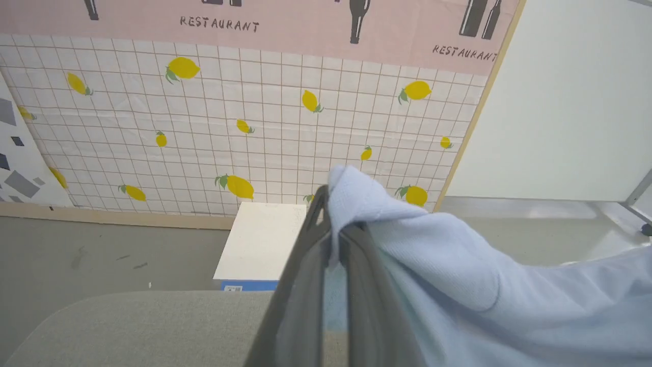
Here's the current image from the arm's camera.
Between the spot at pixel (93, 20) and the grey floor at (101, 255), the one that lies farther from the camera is the grey floor at (101, 255).
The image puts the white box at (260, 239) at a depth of 72.8 cm.
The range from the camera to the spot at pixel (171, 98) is 64.6 cm.
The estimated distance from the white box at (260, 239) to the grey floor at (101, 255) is 54.4 cm.
